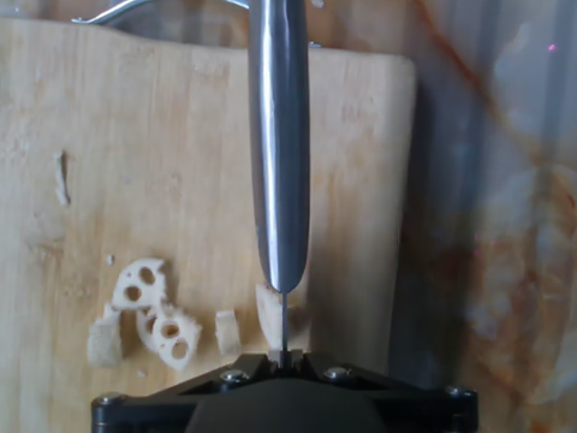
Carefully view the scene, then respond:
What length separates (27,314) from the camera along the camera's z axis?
11.61 inches

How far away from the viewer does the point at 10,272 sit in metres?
0.293

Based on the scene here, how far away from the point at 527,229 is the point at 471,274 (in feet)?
0.129

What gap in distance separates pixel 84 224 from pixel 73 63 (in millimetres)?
84

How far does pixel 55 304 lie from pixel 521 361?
10.17 inches

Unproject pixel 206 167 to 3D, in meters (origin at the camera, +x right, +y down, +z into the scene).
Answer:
(-0.043, -0.026, 0.285)

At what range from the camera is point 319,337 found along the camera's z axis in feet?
0.950

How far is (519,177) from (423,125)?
2.37 inches

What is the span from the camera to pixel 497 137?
29.6 centimetres

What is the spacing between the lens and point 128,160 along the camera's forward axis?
28.6cm

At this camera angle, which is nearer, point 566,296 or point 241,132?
point 241,132

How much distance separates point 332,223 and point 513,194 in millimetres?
104

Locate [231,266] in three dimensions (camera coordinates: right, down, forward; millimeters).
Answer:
(-30, 26, 289)

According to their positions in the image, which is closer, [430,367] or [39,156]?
[39,156]

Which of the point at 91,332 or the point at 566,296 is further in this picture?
the point at 566,296

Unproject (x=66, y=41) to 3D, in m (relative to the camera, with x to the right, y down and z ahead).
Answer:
(-0.114, -0.090, 0.282)

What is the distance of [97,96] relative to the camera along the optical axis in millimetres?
284

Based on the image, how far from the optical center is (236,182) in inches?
11.22

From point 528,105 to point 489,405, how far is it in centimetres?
17.0

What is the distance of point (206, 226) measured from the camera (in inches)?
11.32

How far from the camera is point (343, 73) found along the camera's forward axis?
27.8cm
